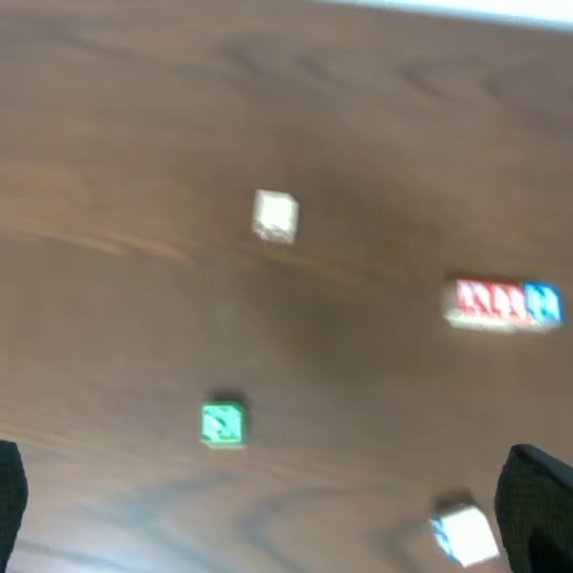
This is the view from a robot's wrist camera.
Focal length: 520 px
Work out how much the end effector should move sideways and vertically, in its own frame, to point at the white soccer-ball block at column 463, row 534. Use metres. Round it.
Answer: right by 0.16 metres, down by 0.26 metres
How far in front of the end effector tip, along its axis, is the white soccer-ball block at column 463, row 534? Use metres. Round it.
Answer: 0.19 metres
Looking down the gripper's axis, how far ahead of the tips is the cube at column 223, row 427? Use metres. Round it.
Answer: 0.24 metres
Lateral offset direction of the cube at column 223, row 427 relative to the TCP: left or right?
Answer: left
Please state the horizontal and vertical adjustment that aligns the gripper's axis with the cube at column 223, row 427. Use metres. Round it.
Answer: left by 0.03 metres, down by 0.20 metres
